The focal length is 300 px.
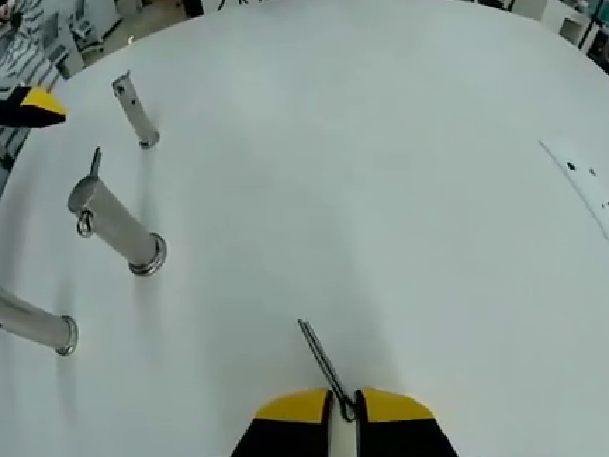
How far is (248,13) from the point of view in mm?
366

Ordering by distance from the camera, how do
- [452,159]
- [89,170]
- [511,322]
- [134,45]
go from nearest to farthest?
[511,322] → [452,159] → [89,170] → [134,45]

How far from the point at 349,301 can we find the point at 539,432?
13.1 cm

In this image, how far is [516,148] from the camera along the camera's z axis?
19.1 cm

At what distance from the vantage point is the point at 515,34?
364 millimetres

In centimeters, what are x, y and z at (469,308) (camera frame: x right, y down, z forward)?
(8.3, 4.0, 13.1)

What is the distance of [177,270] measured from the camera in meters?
0.152

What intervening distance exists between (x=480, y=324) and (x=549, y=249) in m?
0.080

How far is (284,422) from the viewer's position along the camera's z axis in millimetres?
76

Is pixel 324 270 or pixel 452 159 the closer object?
pixel 324 270

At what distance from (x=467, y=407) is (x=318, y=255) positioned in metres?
0.108

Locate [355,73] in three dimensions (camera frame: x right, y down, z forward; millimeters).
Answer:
(43, -141, 242)

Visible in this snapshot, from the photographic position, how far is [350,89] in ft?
0.747

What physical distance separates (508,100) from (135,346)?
363mm

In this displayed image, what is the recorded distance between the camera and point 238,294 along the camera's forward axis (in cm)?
14.3

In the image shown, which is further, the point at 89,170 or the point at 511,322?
the point at 89,170

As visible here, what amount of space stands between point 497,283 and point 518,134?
15.2cm

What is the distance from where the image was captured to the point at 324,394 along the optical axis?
0.100m

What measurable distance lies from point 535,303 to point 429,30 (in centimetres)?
37.0

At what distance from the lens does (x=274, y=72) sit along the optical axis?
0.249m

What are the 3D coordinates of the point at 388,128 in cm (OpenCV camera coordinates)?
(5.9, -7.3, 19.9)

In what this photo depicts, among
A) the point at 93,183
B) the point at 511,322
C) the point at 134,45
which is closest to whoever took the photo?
the point at 93,183
